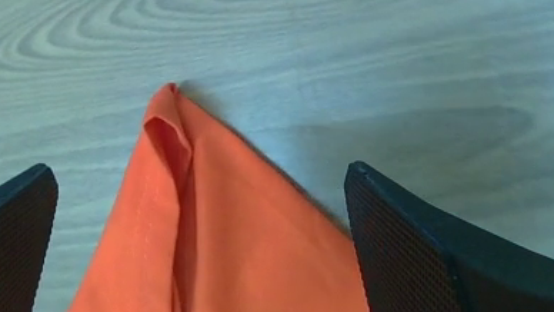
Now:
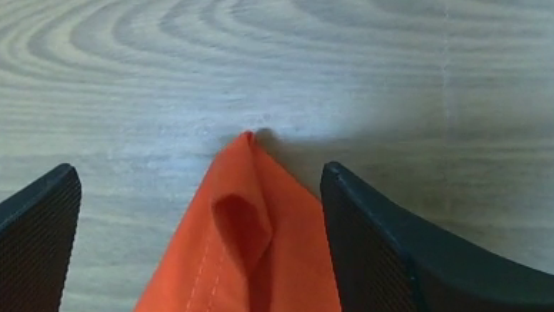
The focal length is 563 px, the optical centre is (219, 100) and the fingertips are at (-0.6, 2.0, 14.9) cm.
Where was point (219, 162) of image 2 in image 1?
[151, 105]
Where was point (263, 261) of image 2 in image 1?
[188, 172]
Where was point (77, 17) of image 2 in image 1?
[52, 22]
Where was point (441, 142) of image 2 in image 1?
[296, 71]
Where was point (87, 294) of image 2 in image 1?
[73, 228]
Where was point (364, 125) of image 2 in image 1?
[247, 67]
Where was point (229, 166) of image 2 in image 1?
[158, 107]
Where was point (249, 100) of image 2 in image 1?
[172, 63]
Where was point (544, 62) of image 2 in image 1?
[352, 7]
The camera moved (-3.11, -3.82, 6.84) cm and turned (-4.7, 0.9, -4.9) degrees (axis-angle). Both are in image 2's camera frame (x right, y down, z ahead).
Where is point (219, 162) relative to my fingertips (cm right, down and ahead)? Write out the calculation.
Match in image 1: (151, 105)
Lens distortion: small
Without the rotation = (151, 105) rotated by (4.7, -0.9, 4.9) degrees = (144, 53)
Parallax in y = 53 - 162 = -109 px
Pixels from centre = 53 - 100 = -47 px
Depth = (focal length * move down - pixels from centre * move ahead) / parallax = (563 * (-3.82) - (-47) * 6.84) / (-109) = (-2150.66 - (-321.48)) / (-109) = -1829.18 / (-109) = 16.8 cm
Right of the camera = (x - centre x) * depth / focal length = (219 - 219) * 16.8 / 563 = 0.0 cm
Down from the camera = (y - centre y) * depth / focal length = (162 - 100) * 16.8 / 563 = 1.9 cm
From the fingertips = (right, down, depth) - fingertips = (0.0, 1.9, 16.8) - (-0.6, 2.0, 14.9) = (0.6, -0.1, 1.9) cm
Between the fingers? maybe
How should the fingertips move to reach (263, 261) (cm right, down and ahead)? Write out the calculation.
Match in image 1: (188, 172)
Lens distortion: small
Without the rotation = (188, 172) rotated by (4.7, -0.9, 4.9) degrees = (175, 122)
Parallax in y = 122 - 261 = -139 px
Pixels from centre = 122 - 100 = 22 px
Depth = (focal length * move down - pixels from centre * move ahead) / parallax = (563 * (-3.82) - 22 * 6.84) / (-139) = (-2150.66 - 150.48) / (-139) = -2301.14 / (-139) = 16.6 cm
Right of the camera = (x - centre x) * depth / focal length = (263 - 219) * 16.6 / 563 = 1.3 cm
Down from the camera = (y - centre y) * depth / focal length = (261 - 100) * 16.6 / 563 = 4.7 cm
From the fingertips = (right, down, depth) - fingertips = (1.3, 4.7, 16.6) - (-0.6, 2.0, 14.9) = (1.9, 2.7, 1.7) cm
Between the fingers? no
